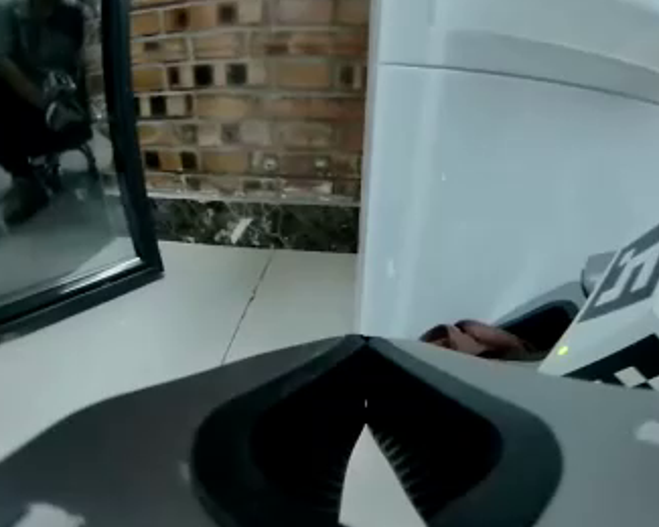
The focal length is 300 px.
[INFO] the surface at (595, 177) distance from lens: 16 centimetres
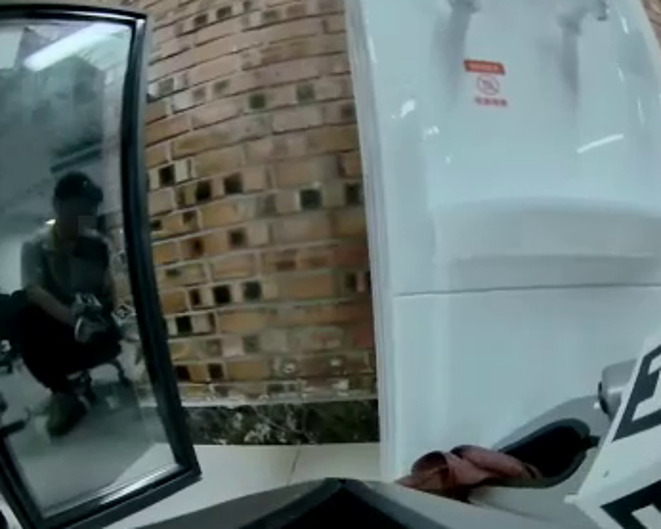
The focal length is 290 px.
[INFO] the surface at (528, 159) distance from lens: 20 centimetres
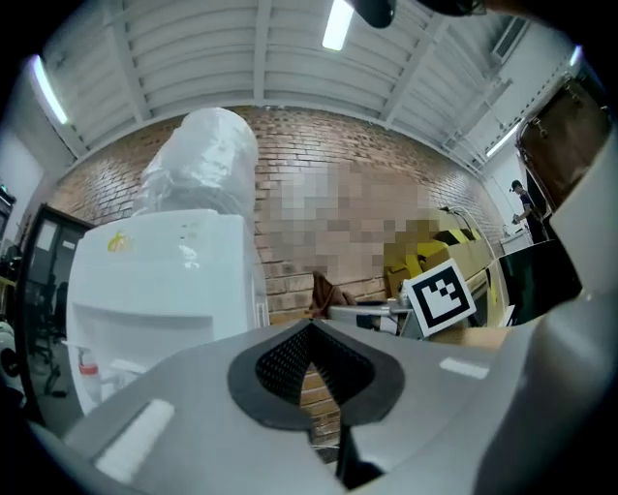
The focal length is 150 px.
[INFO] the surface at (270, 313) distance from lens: 48 centimetres
